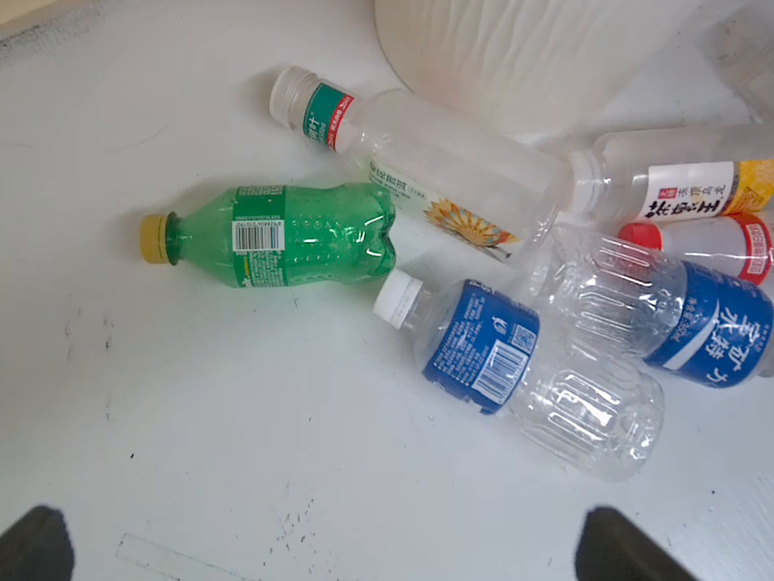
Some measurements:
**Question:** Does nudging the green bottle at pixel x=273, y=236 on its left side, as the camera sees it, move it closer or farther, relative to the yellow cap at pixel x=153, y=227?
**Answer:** farther

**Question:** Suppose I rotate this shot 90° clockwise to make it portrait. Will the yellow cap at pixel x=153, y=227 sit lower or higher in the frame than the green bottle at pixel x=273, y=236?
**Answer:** higher

